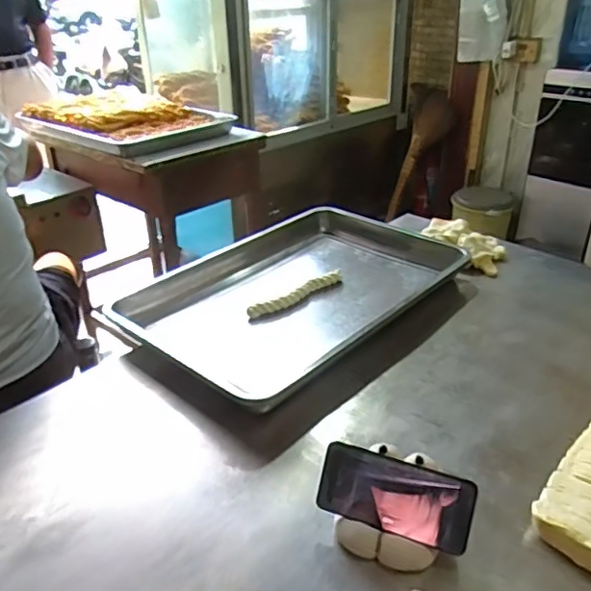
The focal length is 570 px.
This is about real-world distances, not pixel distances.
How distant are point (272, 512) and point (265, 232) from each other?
29.47 inches

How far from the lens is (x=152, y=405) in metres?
0.856

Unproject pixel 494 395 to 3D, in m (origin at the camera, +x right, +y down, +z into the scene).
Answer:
(0.289, 0.145, 0.823)

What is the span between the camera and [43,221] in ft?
5.780

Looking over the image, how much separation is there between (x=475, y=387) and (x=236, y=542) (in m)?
0.422

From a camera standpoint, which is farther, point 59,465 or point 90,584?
point 59,465

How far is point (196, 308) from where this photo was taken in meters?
1.096

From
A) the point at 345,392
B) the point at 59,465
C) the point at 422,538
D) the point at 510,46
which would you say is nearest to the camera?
the point at 422,538

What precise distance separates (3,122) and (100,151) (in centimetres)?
49.2

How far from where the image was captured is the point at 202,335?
1.007 metres

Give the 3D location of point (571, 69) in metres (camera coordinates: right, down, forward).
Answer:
(1.025, -0.839, 2.107)

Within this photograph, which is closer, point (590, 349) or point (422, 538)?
point (422, 538)

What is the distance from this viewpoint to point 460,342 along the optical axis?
96.9cm

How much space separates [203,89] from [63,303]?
1.765m

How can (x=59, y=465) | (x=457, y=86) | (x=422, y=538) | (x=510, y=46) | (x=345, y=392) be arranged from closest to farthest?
(x=422, y=538)
(x=59, y=465)
(x=345, y=392)
(x=510, y=46)
(x=457, y=86)

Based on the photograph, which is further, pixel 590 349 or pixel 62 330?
pixel 62 330

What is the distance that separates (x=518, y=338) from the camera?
0.944 metres

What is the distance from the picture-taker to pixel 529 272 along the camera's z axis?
1.156 metres

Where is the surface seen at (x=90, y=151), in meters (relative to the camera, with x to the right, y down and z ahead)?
(-0.621, -0.437, 1.720)

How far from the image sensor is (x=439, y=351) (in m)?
0.952

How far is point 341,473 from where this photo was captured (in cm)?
63.4

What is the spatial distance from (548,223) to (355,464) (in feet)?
7.147

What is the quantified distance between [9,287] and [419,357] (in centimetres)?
75.5
